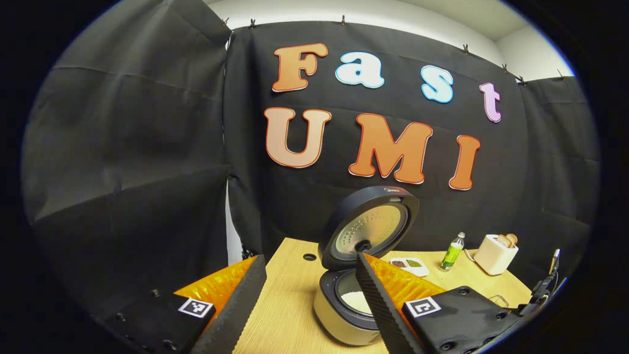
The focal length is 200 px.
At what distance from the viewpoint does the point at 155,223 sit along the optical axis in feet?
1.60

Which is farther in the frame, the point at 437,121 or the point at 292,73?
the point at 292,73

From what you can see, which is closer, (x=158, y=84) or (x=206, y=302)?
(x=206, y=302)

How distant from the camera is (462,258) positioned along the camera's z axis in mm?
684

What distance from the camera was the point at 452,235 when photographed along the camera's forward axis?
32.19 inches

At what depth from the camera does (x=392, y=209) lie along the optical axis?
390 millimetres

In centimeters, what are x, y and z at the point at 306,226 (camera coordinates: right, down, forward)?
(-4.3, 29.1, 97.8)

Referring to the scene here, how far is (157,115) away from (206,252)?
0.77 meters

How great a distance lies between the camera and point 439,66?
27.58 inches

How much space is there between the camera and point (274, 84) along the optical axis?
2.821 feet

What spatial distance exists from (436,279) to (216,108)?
1359 mm

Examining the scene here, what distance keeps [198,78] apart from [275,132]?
1.648 ft

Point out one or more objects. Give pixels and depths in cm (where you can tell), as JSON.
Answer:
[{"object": "wooden table", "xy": [283, 330]}, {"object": "cream rice cooker", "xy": [344, 311], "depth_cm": 29.0}]

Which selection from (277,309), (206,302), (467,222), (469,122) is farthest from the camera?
(467,222)

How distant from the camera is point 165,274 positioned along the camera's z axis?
1.658ft

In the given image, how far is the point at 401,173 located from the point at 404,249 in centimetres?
45.2

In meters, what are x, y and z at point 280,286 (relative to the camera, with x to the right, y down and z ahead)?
(-0.108, 0.409, 0.533)

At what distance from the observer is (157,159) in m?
0.51
